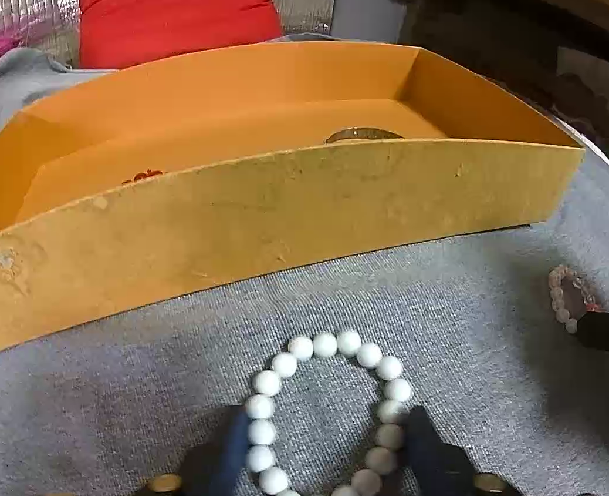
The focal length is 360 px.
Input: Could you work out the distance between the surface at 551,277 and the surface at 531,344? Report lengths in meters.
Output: Approximately 0.058 m
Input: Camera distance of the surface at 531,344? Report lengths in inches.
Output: Approximately 5.7 in
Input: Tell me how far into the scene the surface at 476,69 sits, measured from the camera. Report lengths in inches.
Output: Approximately 31.8 in
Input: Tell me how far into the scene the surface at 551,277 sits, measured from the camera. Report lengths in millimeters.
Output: Approximately 177 mm
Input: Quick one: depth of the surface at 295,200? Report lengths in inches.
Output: Approximately 5.4 in
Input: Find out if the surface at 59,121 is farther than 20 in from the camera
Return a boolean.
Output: False
